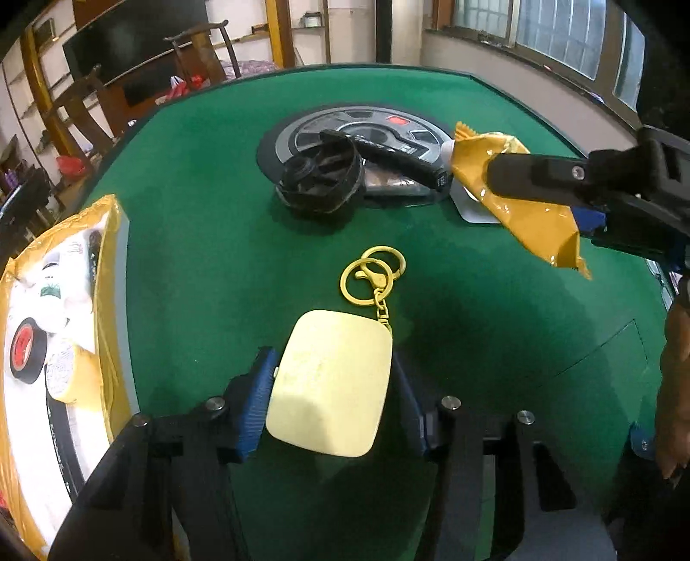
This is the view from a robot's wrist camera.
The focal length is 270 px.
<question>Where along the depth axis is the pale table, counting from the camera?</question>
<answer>This photo doesn't show any pale table.</answer>
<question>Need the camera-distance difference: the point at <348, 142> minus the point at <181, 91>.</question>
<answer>approx. -43.0 inches</answer>
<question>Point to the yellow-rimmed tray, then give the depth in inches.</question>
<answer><110, 268>, 5.6 inches</answer>
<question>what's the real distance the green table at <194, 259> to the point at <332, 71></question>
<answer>approx. 20.3 inches</answer>
